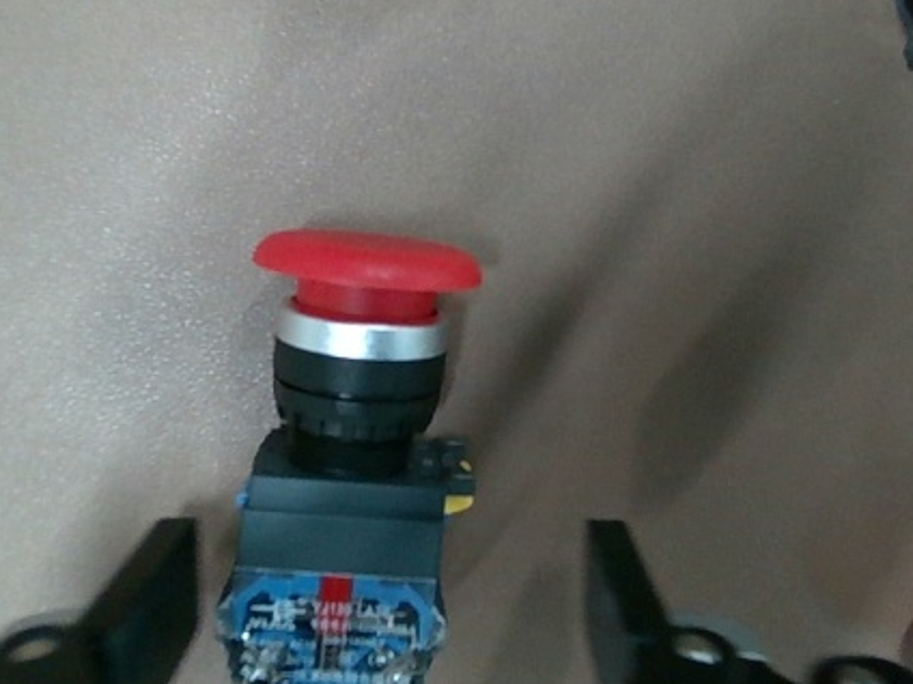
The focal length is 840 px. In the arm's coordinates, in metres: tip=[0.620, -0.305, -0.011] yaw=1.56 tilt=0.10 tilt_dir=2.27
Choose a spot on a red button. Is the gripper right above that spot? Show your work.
Red button: at (352, 506)
Going straight down, the gripper lands at: (391, 552)
Offset right in the image ≈ -0.005 m
Offset up in the image ≈ 0.020 m
Image right, in the arm's axes = (cos(yaw), sin(yaw)) = (cos(1.56), sin(1.56)) = (0.011, 1.000)
Image up, in the arm's axes = (-sin(yaw), cos(yaw)) = (-1.000, 0.011)
Move = offset right * image right + offset up * image up = -0.005 * (0.011, 1.000) + 0.020 * (-1.000, 0.011) = (-0.020, -0.005) m
Goal = tip + move = (0.620, -0.305) + (-0.020, -0.005) = (0.600, -0.310) m
Length of the move = sqrt((-0.020)^2 + (-0.005)^2) = 0.021 m
Lined up (within 0.02 m)? 0.021 >= 0.02, so no
